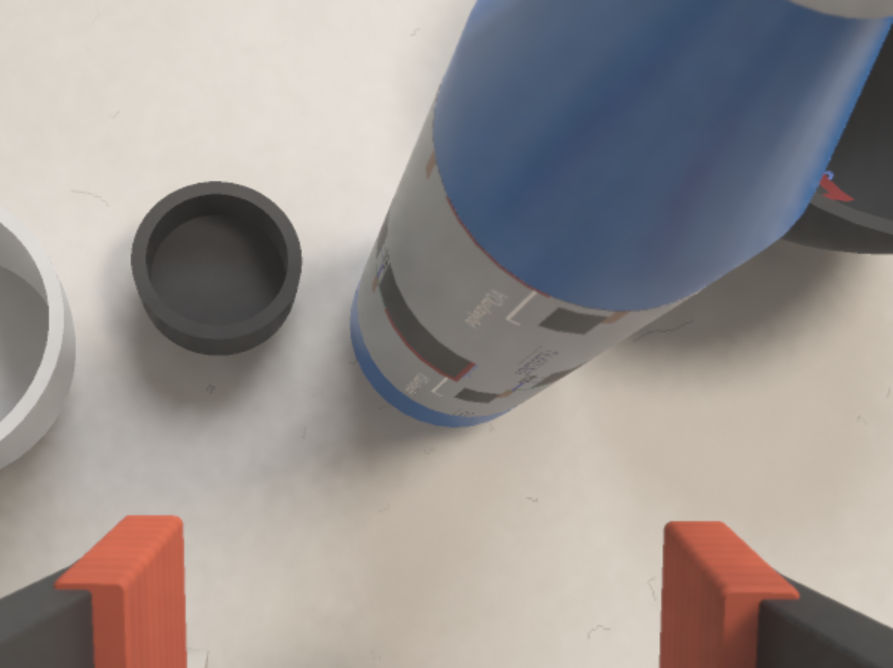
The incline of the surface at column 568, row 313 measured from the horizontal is 90°.
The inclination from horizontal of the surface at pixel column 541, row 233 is 90°.
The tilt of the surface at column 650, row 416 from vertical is 90°.
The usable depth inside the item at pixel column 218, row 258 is 12 mm.
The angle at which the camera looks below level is 69°.
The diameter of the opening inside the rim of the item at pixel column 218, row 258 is 32 mm.
